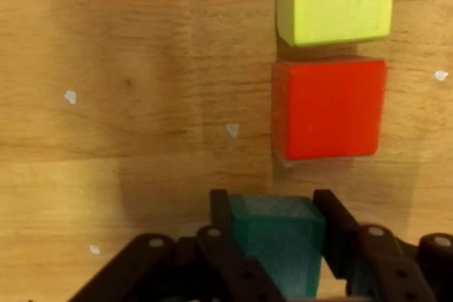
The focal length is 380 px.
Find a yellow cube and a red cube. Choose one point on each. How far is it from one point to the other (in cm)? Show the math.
Yellow cube: at (341, 21), depth ≈ 13.5 cm
Red cube: at (336, 108), depth ≈ 14.5 cm
Offset across the image ≈ 2.9 cm
Depth offset = 14.5 − 13.5 = 1.0 cm
Straight-line distance = √(offset across the image² + depth offset²) = √(2.9² + 1.0²) = 3.1 cm
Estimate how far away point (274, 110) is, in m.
0.168
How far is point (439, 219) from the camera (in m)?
0.197
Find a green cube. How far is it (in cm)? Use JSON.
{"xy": [281, 251], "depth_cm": 15.1}
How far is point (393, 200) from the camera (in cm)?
19.3
